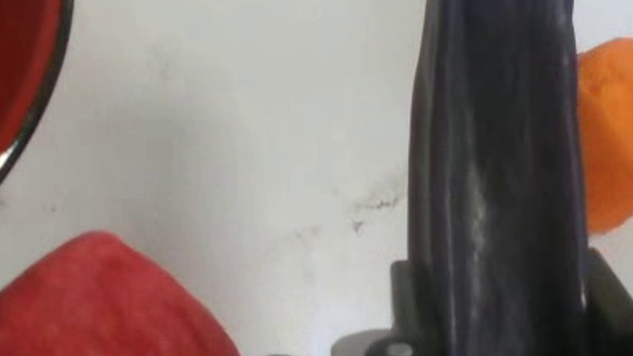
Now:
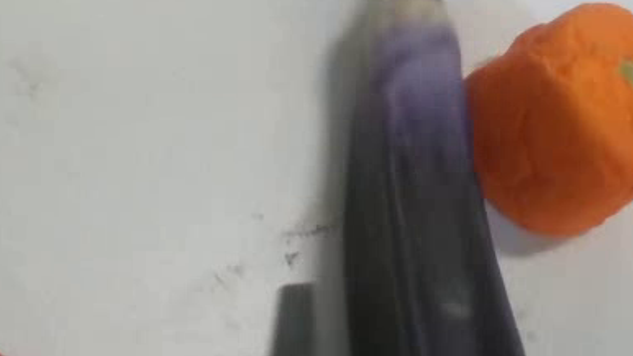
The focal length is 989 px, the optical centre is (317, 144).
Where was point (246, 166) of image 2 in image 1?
[328, 149]
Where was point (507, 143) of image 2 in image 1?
hidden
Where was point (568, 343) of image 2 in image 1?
hidden
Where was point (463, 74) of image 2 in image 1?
hidden
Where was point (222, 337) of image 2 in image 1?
[299, 280]
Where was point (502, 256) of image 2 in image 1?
hidden
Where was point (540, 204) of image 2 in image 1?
hidden
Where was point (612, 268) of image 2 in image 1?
[628, 265]
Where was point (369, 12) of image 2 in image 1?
hidden
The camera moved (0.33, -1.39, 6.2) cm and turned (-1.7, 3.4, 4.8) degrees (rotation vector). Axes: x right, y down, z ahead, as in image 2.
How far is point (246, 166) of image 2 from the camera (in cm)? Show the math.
Match in image 1: (328, 149)
Lens distortion: small
Corrected for the turn = (328, 149) rotated by (1.7, -3.4, -4.8) degrees = (268, 121)
Parallax in y = 121 - 166 = -45 px
Pixels from centre = 121 - 144 = -23 px
Depth = (focal length * move down - pixels from centre * move ahead) / parallax = (989 * (-1.39) - (-23) * 6.2) / (-45) = (-1374.71 - (-142.6)) / (-45) = -1232.11 / (-45) = 27.4 cm
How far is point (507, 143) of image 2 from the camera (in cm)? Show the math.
Match in image 1: hidden, so can't triangulate
Depth by eye ≈ 28.6 cm
